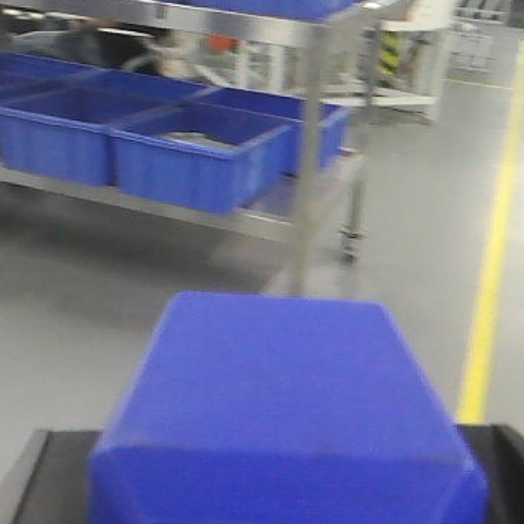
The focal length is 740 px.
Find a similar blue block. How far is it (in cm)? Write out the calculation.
Position in the image: (291, 490)
Opposite edges: (90, 475), (483, 475)
Span in the image = 483 - 90 = 393 px
Physical span ≈ 4.1 cm
Distance from the camera = focal length * physical span / span in the image = 740 * 4.1 / 393 = 7.7 cm
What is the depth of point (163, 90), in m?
2.487
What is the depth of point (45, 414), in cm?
174.3
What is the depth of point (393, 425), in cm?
8.5
